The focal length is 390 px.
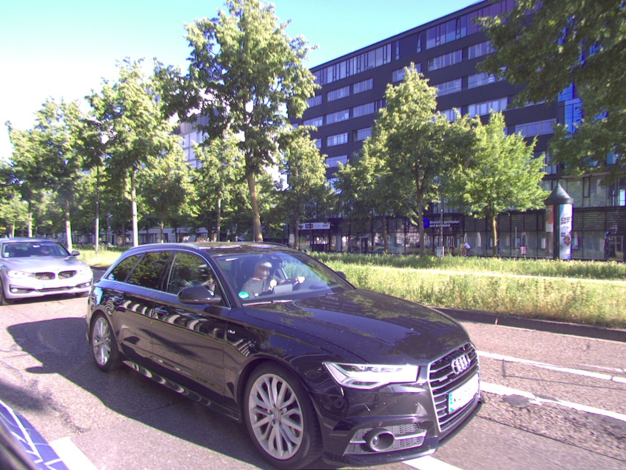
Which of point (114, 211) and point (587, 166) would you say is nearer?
point (587, 166)

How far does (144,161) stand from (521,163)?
1020 inches

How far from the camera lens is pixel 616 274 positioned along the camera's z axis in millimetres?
13674

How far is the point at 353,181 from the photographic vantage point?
1330 inches

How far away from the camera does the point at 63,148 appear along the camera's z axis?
2488 centimetres

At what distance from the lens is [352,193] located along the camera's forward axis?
36.0 m

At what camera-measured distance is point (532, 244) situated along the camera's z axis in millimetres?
39967

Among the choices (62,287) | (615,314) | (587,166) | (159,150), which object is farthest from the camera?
(159,150)

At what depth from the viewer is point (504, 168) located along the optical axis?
2641 cm

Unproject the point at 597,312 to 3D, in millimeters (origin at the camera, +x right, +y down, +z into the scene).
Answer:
(4586, 1215, 6076)

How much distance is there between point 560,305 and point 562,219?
21.4 metres

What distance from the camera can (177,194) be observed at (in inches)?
1598

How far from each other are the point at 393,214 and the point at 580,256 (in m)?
18.9

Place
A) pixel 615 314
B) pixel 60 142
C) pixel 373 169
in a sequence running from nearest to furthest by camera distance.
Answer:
1. pixel 615 314
2. pixel 60 142
3. pixel 373 169

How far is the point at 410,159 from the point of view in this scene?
20505mm

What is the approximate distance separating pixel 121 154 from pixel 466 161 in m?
16.8

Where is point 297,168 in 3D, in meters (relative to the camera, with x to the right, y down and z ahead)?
(-1.09, -4.92, 29.64)

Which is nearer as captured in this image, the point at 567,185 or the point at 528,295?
the point at 528,295

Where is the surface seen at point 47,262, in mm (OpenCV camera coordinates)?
(-6373, 632, 9706)

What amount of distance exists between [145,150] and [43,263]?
9.47 meters

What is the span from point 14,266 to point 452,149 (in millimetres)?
17667

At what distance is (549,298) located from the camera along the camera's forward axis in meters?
6.70

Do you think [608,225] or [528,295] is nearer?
[528,295]
